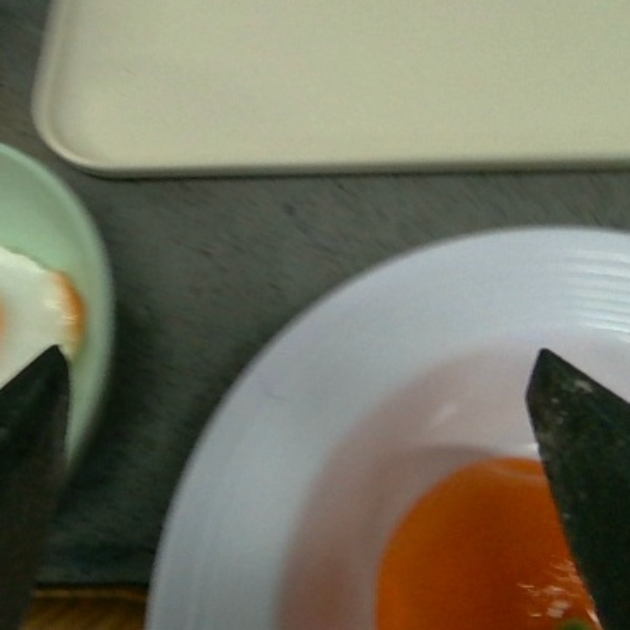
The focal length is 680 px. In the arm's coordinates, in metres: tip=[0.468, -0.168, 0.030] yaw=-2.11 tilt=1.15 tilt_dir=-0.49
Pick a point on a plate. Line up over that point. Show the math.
Plate: at (392, 383)
Spot straight below the gripper: (294, 530)
Offset right in the picture ≈ 0.029 m
Offset up in the picture ≈ 0.039 m
Picture right, in the arm's axes = (cos(yaw), sin(yaw)) = (cos(-2.11), sin(-2.11)) = (-0.513, -0.858)
Picture up, in the arm's axes = (-sin(yaw), cos(yaw)) = (0.858, -0.513)
Move = offset right × picture right + offset up × picture up = 0.029 × (-0.513, -0.858) + 0.039 × (0.858, -0.513) = (0.019, -0.045) m
Goal = tip + move = (0.468, -0.168) + (0.019, -0.045) = (0.487, -0.213) m
Length of the move = √(0.019² + (-0.045)²) = 0.049 m
Already lined up (within 0.02 m)? 0.049 ≥ 0.02, so no
